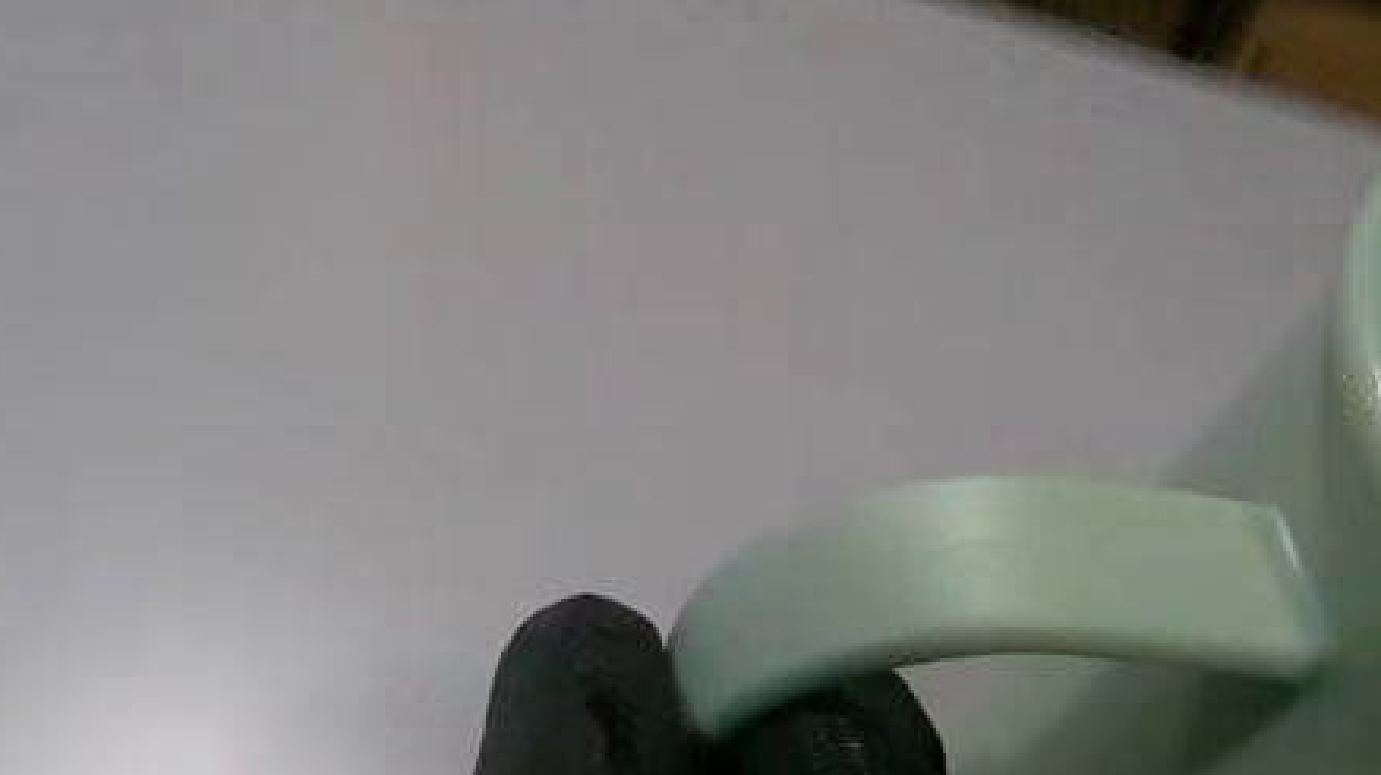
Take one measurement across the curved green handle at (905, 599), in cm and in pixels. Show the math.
Real size: about 3.8 cm
Edge pixels: (676, 621), (1301, 563)
Size in the image = sqrt((1301 - 676)^2 + (621 - 563)^2) = 628 px
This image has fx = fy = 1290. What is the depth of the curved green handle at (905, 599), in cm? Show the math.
Depth = focal length * real size / size in the image = 1290 * 3.8 / 628 = 7.8 cm
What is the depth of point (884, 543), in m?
0.077
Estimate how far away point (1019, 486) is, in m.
0.078
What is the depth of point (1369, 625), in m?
0.074
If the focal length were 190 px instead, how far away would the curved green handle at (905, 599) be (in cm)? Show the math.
Depth = focal length * real size / size in the image = 190 * 3.8 / 628 = 1.1 cm
